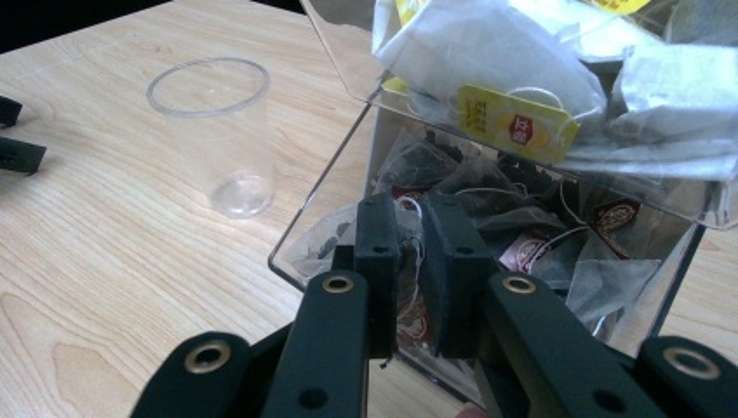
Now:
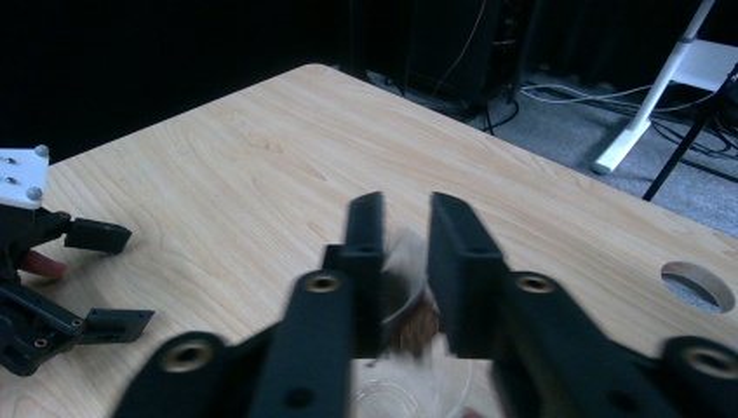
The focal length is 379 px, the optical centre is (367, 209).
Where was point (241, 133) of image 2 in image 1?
[132, 42]
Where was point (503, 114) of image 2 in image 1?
hidden
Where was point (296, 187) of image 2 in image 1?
[184, 73]
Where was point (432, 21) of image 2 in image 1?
out of view
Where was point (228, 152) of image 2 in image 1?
[120, 55]
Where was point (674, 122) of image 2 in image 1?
hidden
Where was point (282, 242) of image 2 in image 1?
[168, 108]
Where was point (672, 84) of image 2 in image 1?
hidden
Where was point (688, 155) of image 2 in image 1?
hidden
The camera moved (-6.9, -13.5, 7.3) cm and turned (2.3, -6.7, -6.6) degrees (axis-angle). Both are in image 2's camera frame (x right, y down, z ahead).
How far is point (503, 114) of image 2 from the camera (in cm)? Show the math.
In image 1: hidden, so can't triangulate
Depth by eye ≈ 169.8 cm
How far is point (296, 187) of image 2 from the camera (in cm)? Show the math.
In image 1: (184, 73)
Lens distortion: small
Without the rotation = (184, 73) rotated by (-2.3, 6.7, 6.6) degrees = (253, 79)
Parallax in y = 79 − 187 = -108 px
Pixels from centre = 79 − 209 = -130 px
Depth = (focal length × move down − pixels from centre × move ahead) ÷ parallax = (379 × (-13.5) − (-130) × 7.3) ÷ (-108) = (-5116.5 − (-949)) ÷ (-108) = -4167.5 ÷ (-108) = 38.6 cm
